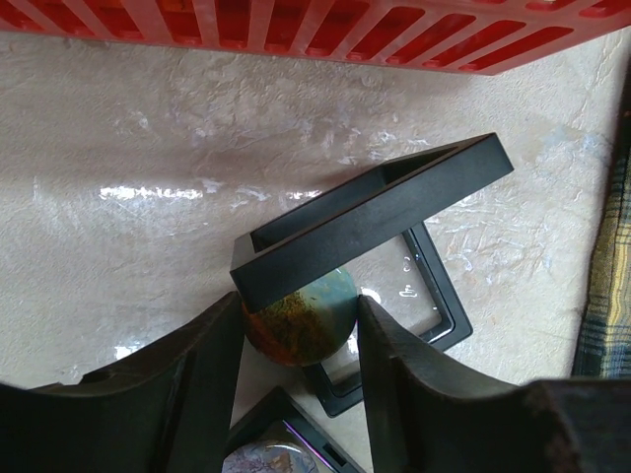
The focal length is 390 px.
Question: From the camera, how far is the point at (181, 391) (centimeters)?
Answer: It's roughly 7.7 centimeters from the lens.

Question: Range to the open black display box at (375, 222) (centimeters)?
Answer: Estimated at 8.2 centimeters.

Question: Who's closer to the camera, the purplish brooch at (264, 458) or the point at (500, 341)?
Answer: Should be the purplish brooch at (264, 458).

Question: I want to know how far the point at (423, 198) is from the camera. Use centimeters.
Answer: Looks like 8.4 centimeters.

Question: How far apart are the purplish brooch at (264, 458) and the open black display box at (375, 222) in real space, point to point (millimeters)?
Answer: Around 107 millimeters, point to point.

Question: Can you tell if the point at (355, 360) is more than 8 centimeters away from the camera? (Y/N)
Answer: Y

